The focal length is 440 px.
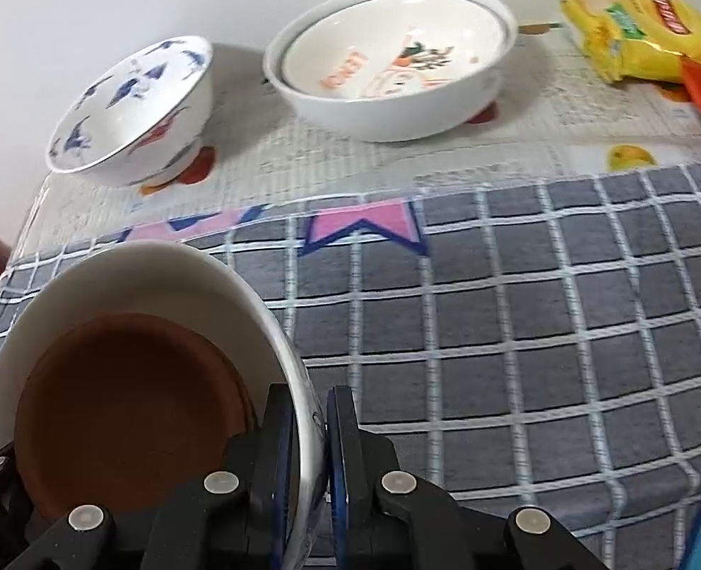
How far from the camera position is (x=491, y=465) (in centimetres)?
19.2

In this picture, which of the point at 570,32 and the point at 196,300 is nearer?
the point at 196,300

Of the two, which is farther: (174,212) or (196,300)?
(174,212)

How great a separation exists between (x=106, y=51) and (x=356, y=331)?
40.4 centimetres

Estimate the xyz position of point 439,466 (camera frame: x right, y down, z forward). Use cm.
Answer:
(4.5, 8.8, 19.8)

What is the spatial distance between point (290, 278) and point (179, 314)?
0.467 feet

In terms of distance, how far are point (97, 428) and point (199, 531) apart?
7.0cm

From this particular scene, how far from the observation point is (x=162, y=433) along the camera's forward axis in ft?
0.37

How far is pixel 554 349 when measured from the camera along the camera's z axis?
0.21 m

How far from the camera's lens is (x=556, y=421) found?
0.646 ft

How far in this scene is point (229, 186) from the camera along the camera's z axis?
0.34m

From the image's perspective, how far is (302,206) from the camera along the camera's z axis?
290 mm

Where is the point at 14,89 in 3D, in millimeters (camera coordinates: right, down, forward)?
(-406, -245, 377)

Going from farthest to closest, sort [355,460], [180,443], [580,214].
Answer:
[580,214] > [180,443] > [355,460]

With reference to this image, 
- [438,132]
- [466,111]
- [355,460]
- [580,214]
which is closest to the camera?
[355,460]

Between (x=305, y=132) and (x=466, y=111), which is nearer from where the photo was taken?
(x=466, y=111)

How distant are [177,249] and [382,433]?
14.7 centimetres

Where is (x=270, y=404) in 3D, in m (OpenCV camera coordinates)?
(-0.019, 0.028, 0.099)

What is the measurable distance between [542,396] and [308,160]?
0.24m

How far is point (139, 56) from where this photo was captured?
0.37 meters

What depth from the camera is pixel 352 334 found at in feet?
0.81

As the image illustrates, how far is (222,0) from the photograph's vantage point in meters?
0.35

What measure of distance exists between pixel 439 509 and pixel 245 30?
445mm
